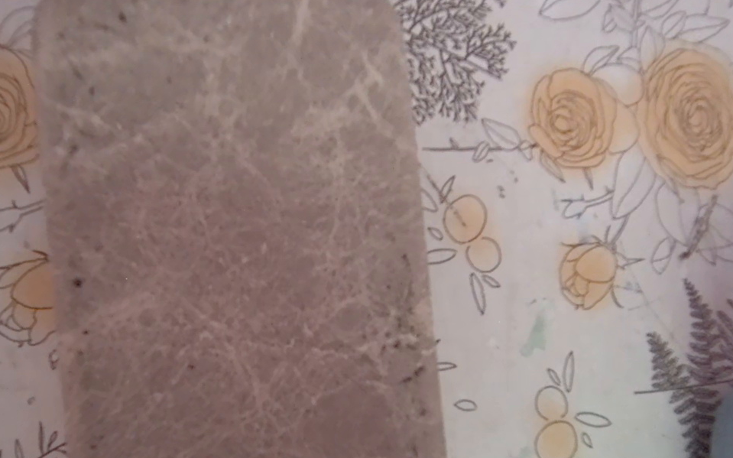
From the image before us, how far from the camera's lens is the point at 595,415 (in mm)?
143

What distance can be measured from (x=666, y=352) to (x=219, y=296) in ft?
0.431

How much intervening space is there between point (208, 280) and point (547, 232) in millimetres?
98

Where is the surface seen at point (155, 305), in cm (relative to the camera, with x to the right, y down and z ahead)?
(-3.5, 1.2, 8.0)

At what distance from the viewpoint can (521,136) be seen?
15.0 cm

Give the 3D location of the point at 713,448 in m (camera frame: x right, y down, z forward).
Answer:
(0.094, 0.057, 0.147)

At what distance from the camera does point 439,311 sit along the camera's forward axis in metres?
0.133

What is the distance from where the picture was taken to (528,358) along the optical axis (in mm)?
139

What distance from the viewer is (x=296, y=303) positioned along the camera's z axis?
0.286 feet

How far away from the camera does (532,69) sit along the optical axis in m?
0.155

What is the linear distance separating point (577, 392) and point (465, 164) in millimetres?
64

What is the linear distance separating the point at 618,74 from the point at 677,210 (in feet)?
0.130

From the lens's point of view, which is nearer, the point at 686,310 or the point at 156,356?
the point at 156,356

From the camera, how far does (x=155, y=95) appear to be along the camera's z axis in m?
0.087

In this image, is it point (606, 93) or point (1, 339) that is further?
point (606, 93)

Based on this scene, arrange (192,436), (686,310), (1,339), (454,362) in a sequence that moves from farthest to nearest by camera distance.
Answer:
(686,310) → (454,362) → (1,339) → (192,436)

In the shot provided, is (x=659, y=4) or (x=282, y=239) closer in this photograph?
(x=282, y=239)

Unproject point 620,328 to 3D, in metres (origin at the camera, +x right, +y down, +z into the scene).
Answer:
(0.068, 0.027, 0.150)

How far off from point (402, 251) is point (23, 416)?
0.281 ft

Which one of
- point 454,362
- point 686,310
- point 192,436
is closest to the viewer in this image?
point 192,436

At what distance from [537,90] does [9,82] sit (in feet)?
0.428

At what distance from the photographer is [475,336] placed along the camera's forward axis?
13.5 cm

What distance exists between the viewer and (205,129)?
88mm
